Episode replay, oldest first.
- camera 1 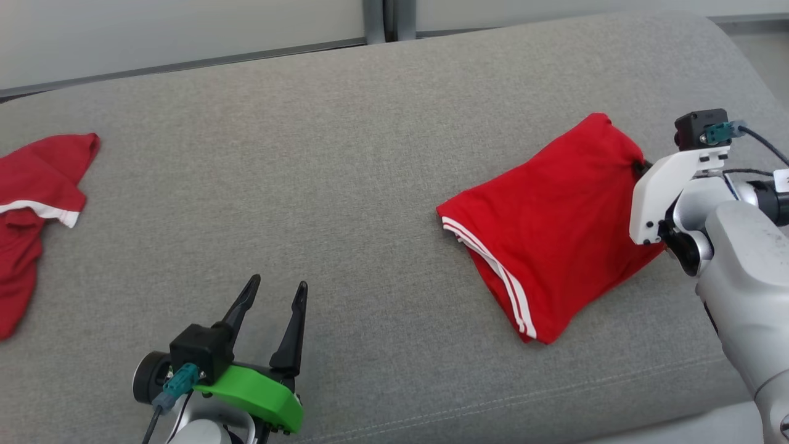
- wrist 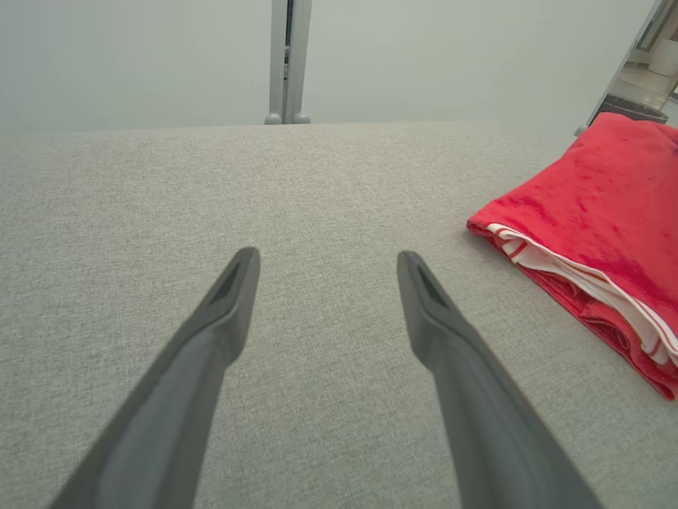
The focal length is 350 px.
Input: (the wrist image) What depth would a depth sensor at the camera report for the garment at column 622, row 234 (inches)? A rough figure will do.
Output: 10
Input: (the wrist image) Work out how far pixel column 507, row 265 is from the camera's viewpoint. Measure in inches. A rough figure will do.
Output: 11
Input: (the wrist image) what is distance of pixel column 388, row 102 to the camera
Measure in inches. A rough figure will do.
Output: 34
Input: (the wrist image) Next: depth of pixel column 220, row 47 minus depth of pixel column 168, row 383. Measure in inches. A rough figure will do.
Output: 23
